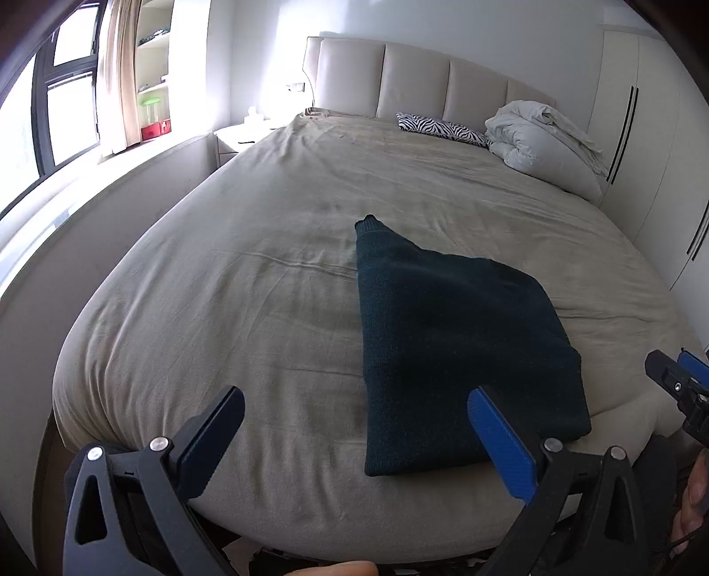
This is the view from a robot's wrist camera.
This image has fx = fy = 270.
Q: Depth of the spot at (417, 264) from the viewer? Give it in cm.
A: approximately 25.6 cm
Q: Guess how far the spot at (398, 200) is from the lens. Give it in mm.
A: approximately 467 mm
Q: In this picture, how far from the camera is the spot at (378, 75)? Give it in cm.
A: approximately 120.3 cm
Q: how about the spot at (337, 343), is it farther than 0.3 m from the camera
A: nope
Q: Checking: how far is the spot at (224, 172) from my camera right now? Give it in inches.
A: approximately 19.5 in
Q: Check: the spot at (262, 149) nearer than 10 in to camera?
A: nope
